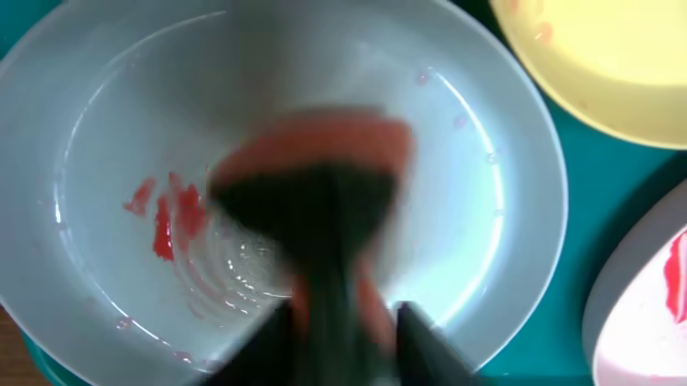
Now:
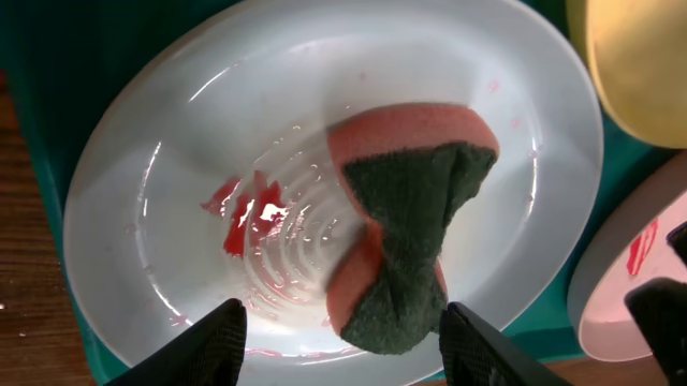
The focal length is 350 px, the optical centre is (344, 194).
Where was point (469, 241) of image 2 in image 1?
[430, 261]
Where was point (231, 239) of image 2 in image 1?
[159, 242]
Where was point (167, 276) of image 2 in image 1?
[104, 274]
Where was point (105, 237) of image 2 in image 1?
[30, 232]
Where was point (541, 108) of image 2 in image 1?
[485, 104]
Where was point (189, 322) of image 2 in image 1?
[135, 322]
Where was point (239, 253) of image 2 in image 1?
[170, 257]
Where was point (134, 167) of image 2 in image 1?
[50, 166]
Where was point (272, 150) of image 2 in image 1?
[182, 152]
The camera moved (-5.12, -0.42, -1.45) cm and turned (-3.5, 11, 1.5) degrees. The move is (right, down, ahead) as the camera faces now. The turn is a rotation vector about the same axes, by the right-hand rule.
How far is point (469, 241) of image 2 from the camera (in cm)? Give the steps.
Same point in image 1: (430, 261)
Lens distortion: small
Corrected for the turn = (430, 261) rotated by (3.5, -11, -1.5) degrees = (362, 236)
Disparity in x = 362 − 469 = -107 px
Pixels from centre = 362 − 344 = 18 px
Depth = (focal length × move right − pixels from centre × move ahead) ÷ disparity = (350 × (-5.12) − 18 × (-1.45)) ÷ (-107) = (-1792 − (-26.1)) ÷ (-107) = -1765.9 ÷ (-107) = 16.5 cm
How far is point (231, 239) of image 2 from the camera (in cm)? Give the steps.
Same point in image 1: (159, 242)
Lens distortion: small
Corrected for the turn = (159, 242) rotated by (3.5, -11, -1.5) degrees = (65, 232)
Disparity in x = 65 − 231 = -166 px
Pixels from centre = 65 − 344 = -279 px
Depth = (focal length × move right − pixels from centre × move ahead) ÷ disparity = (350 × (-5.12) − (-279) × (-1.45)) ÷ (-166) = (-1792 − 404.55) ÷ (-166) = -2196.55 ÷ (-166) = 13.2 cm
